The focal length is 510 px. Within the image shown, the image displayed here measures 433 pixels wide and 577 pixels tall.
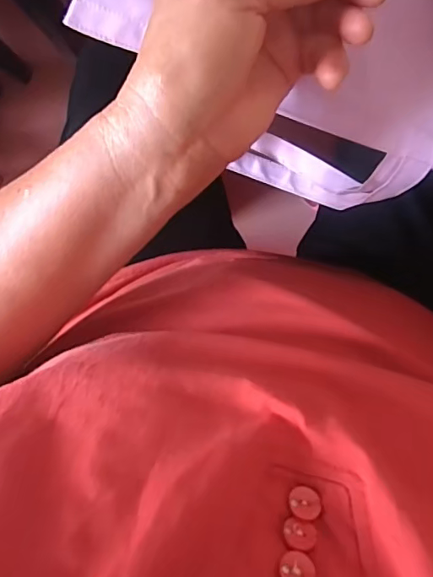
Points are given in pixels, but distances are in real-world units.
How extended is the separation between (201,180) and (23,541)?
0.147 m

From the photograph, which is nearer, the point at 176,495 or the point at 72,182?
the point at 176,495

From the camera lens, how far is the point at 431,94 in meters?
0.262

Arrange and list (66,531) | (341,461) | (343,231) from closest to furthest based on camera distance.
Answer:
1. (66,531)
2. (341,461)
3. (343,231)

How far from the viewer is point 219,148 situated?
0.223 meters

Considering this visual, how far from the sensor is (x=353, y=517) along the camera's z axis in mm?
202

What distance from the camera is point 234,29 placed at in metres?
0.194

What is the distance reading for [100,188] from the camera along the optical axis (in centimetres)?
22.5

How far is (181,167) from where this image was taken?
0.723ft

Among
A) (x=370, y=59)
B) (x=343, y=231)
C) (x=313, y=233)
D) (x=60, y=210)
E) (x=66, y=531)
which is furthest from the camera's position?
(x=313, y=233)

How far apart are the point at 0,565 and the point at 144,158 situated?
146 millimetres

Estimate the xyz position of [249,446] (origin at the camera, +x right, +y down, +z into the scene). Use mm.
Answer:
(14, 59, 212)

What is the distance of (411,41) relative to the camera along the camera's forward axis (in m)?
0.258

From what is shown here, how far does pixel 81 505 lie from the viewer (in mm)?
194

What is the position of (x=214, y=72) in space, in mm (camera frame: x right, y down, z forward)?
(-1, -89, 199)

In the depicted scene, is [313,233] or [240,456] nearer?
[240,456]

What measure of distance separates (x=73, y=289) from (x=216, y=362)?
81 millimetres

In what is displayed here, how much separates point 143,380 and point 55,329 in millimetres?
77

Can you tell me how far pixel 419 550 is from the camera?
0.594 feet

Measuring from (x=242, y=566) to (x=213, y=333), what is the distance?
0.111 meters

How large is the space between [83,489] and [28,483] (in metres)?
0.019

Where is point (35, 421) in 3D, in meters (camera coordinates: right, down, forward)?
(-0.070, 0.050, 0.223)
